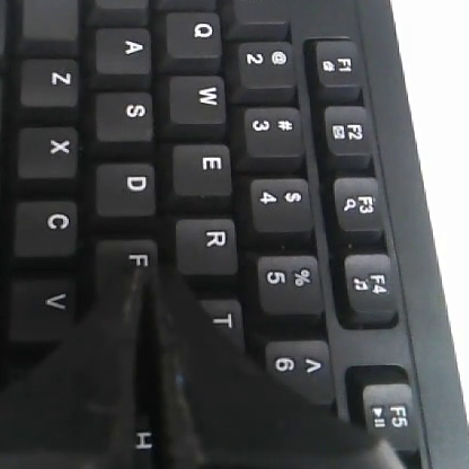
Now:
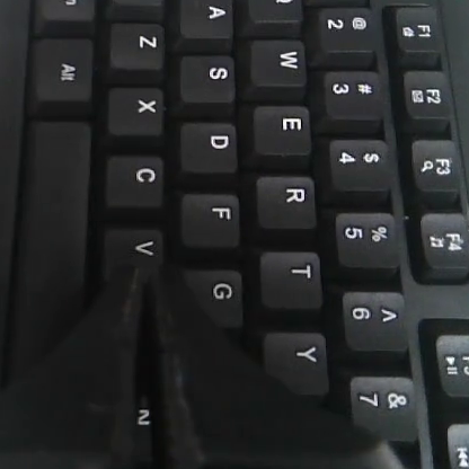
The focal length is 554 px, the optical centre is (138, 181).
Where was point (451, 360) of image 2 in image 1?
[378, 411]
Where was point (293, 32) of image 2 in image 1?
[213, 67]
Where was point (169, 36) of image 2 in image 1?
[84, 72]
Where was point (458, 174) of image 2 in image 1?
[382, 212]
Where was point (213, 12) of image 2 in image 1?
[130, 47]
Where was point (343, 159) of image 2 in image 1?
[264, 199]
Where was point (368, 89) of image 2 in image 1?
[288, 126]
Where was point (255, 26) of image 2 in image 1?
[173, 61]
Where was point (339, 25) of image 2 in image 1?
[259, 60]
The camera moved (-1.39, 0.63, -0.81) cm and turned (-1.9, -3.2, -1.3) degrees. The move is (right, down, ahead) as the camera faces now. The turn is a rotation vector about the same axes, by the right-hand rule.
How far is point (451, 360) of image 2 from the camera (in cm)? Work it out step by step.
Match in image 1: (378, 411)
Lens distortion: small
Without the rotation = (378, 411) rotated by (1.9, 3.2, 1.3) degrees = (407, 401)
Shift in x = 407 - 451 = -44 px
Pixels from centre = 407 - 138 = 269 px
Depth = (focal length * move right - pixels from centre * move ahead) / shift = (554 * (-1.39) - 269 * (-0.81)) / (-44) = (-770.06 - (-217.89)) / (-44) = -552.17 / (-44) = 12.5 cm
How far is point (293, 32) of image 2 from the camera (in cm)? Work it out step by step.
Match in image 1: (213, 67)
Lens distortion: small
Without the rotation = (213, 67) rotated by (1.9, 3.2, 1.3) degrees = (248, 49)
Shift in x = 248 - 293 = -45 px
Pixels from centre = 248 - 138 = 110 px
Depth = (focal length * move right - pixels from centre * move ahead) / shift = (554 * (-1.39) - 110 * (-0.81)) / (-45) = (-770.06 - (-89.1)) / (-45) = -680.96 / (-45) = 15.1 cm
